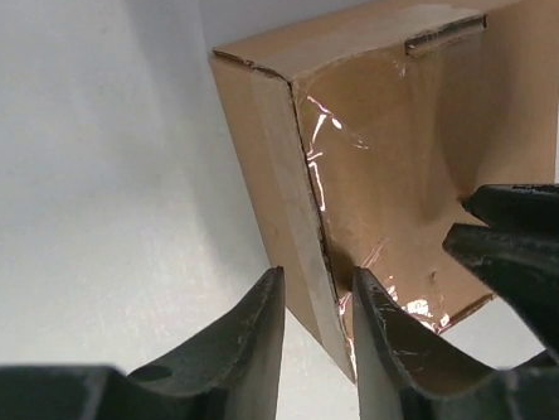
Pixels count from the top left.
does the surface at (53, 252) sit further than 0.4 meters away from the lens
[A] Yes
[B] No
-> B
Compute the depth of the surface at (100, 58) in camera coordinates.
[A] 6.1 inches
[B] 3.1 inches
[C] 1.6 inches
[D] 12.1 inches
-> A
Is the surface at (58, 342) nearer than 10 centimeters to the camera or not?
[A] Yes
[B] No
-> B
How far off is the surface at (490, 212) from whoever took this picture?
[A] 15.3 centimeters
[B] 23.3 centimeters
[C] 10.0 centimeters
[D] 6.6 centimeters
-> A
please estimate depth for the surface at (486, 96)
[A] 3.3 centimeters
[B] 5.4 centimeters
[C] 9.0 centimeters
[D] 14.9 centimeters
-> D
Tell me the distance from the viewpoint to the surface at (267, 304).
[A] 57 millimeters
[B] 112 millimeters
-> B
